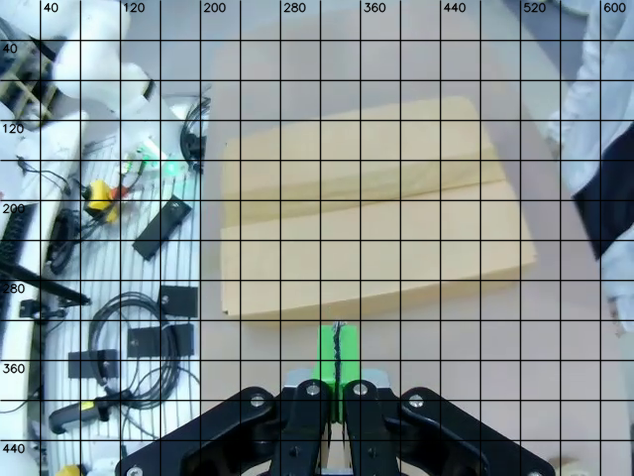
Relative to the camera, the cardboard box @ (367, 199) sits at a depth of 16 in.
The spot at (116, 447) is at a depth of 22 in.
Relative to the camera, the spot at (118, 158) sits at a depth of 30 in.
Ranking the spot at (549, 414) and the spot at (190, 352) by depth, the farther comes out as the spot at (190, 352).
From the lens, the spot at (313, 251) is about 15 in away.
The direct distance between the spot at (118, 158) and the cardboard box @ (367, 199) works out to 26 in.
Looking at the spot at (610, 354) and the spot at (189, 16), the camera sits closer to the spot at (610, 354).
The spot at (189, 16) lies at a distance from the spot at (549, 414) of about 131 in.
